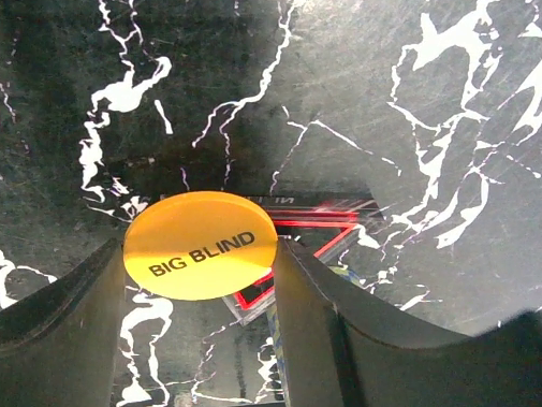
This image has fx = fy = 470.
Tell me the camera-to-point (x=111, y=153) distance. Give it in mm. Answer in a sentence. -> It's about 126 mm away.
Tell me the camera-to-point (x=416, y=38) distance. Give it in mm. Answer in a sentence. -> It's about 121 mm away.
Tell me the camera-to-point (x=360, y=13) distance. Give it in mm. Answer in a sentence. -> It's about 113 mm away.
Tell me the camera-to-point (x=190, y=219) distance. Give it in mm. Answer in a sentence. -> It's about 133 mm away.
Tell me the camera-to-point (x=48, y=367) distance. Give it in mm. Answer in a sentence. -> It's about 65 mm away.
